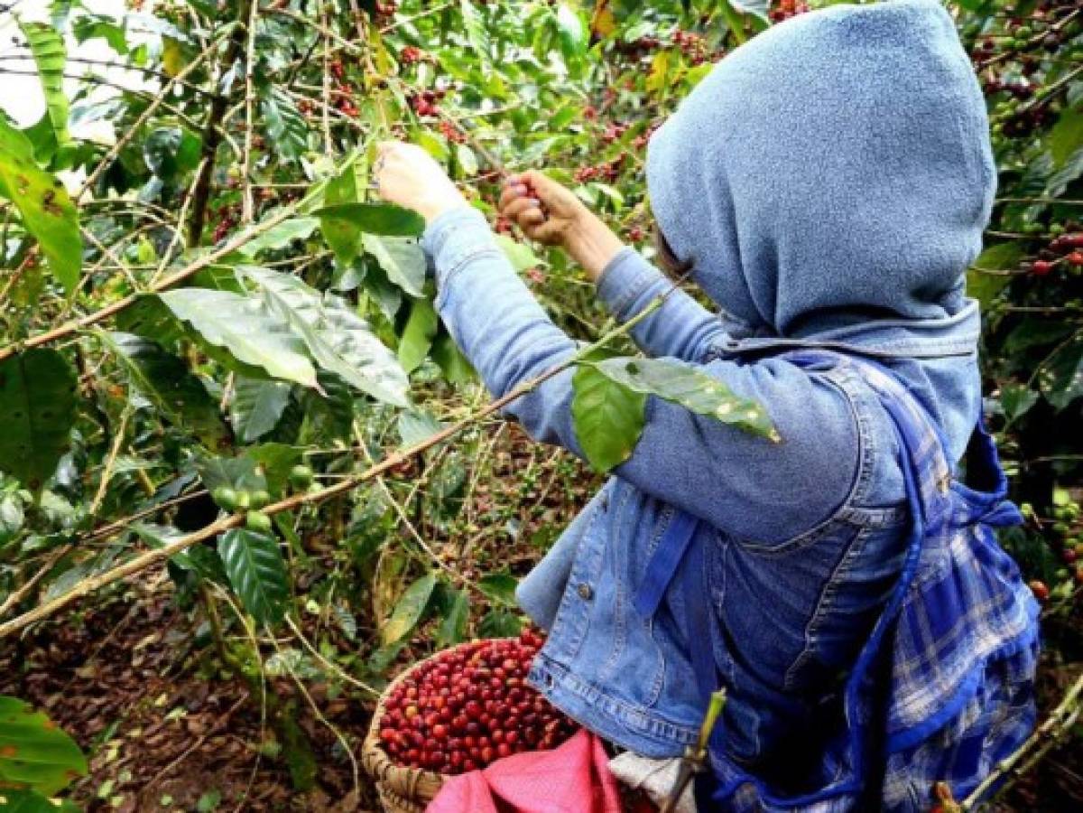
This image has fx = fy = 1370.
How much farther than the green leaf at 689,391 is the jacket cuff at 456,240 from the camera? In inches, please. 10 inches
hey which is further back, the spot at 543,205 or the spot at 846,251 the spot at 543,205
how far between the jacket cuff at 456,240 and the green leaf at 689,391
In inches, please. 14 inches
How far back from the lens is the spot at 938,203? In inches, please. 46 inches
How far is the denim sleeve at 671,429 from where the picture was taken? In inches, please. 45 inches
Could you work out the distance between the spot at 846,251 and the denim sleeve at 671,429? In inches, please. 8 inches
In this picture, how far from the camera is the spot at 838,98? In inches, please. 46 inches
